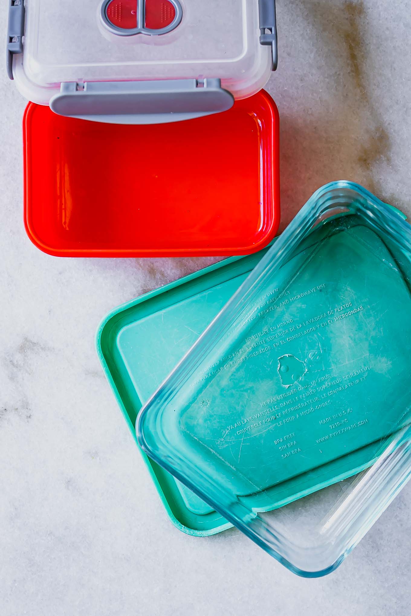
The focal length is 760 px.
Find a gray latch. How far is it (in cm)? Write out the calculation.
Location: (141, 101)
Edges: (50, 102), (233, 98)
Size in pixels = sqrt((233 - 50)^2 + (102 - 98)^2) = 183 px
Real size ≈ 10.4 cm
Distance = focal length * real size / size in pixels = 760 * 10.4 / 183 = 43.2 cm
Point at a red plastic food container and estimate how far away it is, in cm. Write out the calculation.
Location: (153, 183)
Edges: (25, 188), (276, 179)
Size in pixels = sqrt((276 - 25)^2 + (188 - 179)^2) = 251 px
Real size ≈ 16.1 cm
Distance = focal length * real size / size in pixels = 760 * 16.1 / 251 = 48.7 cm
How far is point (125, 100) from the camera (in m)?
0.43
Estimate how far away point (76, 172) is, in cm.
48.7
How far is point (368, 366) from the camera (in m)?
0.50
